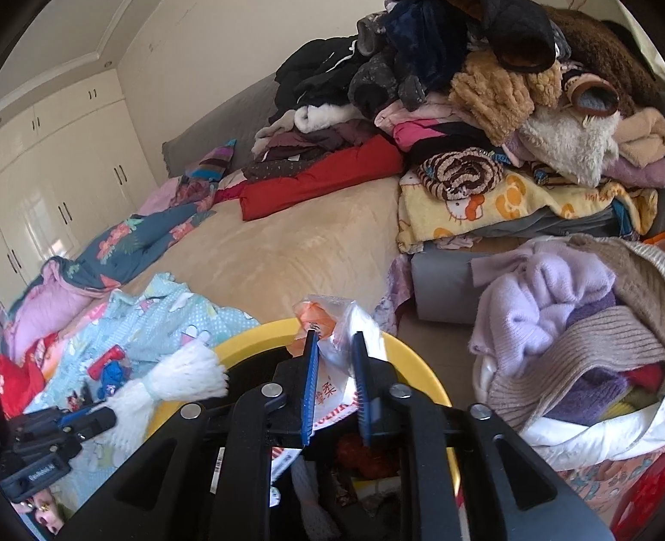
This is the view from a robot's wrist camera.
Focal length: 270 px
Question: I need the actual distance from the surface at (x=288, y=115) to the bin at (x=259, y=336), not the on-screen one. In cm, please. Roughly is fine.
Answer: roughly 82 cm

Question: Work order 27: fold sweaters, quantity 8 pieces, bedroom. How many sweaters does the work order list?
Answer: The work order lists 8 pieces.

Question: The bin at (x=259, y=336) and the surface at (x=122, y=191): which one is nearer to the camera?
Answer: The bin at (x=259, y=336) is closest.

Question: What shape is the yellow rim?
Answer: round

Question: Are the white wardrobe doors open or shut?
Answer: The wardrobe doors are shut.

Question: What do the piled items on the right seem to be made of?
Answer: They seem to be made of soft fabric and knitted material.

